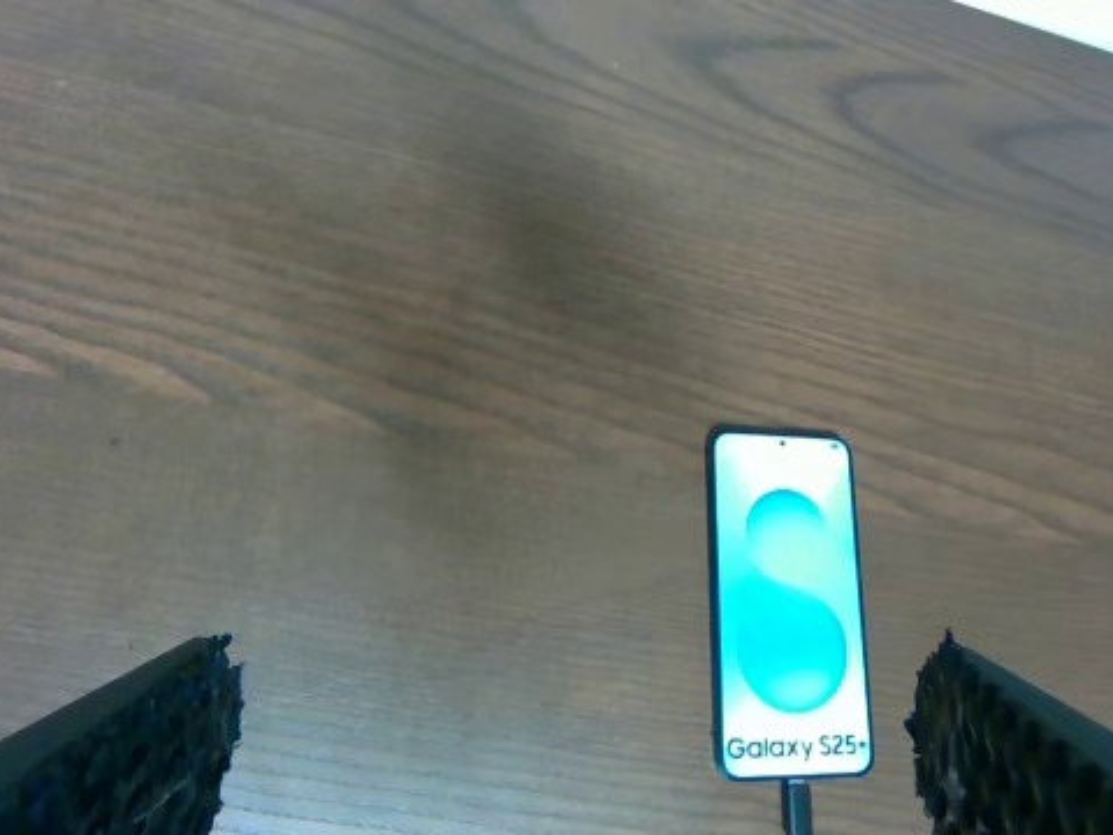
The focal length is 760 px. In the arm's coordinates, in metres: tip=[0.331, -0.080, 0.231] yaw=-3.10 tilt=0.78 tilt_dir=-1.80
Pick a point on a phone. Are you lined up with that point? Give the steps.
Phone: pixel (791, 687)
Spot straight below the gripper: (433, 653)
Gap right in the image ≈ 0.161 m
Gap up in the image ≈ -0.014 m
Image right, in the arm's axes = (cos(yaw), sin(yaw)) = (cos(-3.10), sin(-3.10)) = (-0.999, -0.042)
Image up, in the arm's axes = (-sin(yaw), cos(yaw)) = (0.042, -0.999)
Move = gap right · image right + gap up · image up = 0.161 · (-0.999, -0.042) + (-0.014) · (0.042, -0.999) = (-0.161, 0.007) m
New position = tip + move = (0.331, -0.080) + (-0.161, 0.007) = (0.170, -0.073) m
Distance to move = √((-0.161)² + 0.007²) = 0.161 m
Lined up (within 0.02 m)? 0.161 ≥ 0.02, so no
